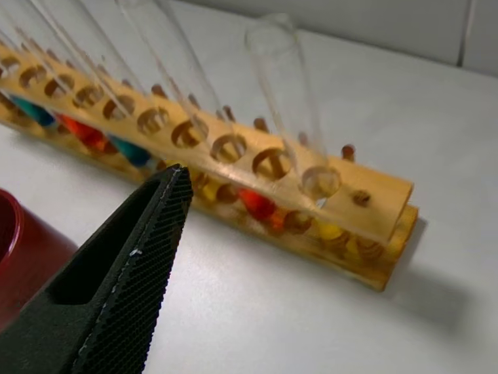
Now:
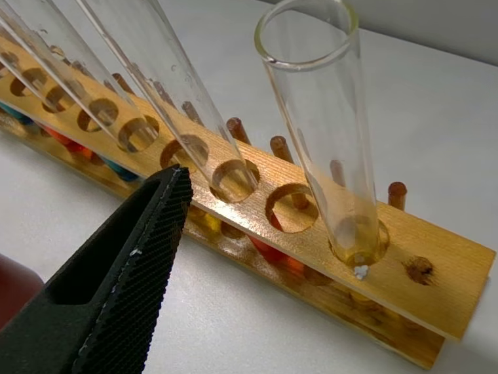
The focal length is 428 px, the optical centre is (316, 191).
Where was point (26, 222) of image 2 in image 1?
[51, 205]
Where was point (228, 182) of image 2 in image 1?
[223, 150]
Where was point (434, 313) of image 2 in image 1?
[370, 224]
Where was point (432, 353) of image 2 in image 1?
[384, 277]
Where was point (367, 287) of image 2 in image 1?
[324, 212]
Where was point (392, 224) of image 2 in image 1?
[342, 170]
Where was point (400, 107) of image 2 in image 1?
[357, 97]
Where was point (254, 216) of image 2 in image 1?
[244, 172]
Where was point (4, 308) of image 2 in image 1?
[53, 257]
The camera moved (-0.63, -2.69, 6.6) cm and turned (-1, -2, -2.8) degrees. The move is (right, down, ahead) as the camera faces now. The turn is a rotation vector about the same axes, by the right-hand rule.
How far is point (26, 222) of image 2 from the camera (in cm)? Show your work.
In image 1: (51, 205)
Lens distortion: small
With the camera's turn undone = (51, 205) rotated by (1, 2, 2.8) degrees = (71, 185)
Disparity in x = 71 - 26 = 45 px
Pixels from centre = 71 - 316 = -245 px
Depth = (focal length * move right - pixels from centre * move ahead) / disparity = (428 * (-0.63) - (-245) * 6.6) / 45 = (-269.64 - (-1617)) / 45 = 1347.36 / 45 = 29.9 cm
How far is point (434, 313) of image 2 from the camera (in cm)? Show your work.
In image 1: (370, 224)
Lens distortion: small
With the camera's turn undone = (370, 224) rotated by (1, 2, 2.8) degrees = (384, 220)
Disparity in y = 220 - 313 = -93 px
Pixels from centre = 220 - 191 = 29 px
Depth = (focal length * move down - pixels from centre * move ahead) / disparity = (428 * (-2.69) - 29 * 6.6) / (-93) = (-1151.32 - 191.4) / (-93) = -1342.72 / (-93) = 14.4 cm
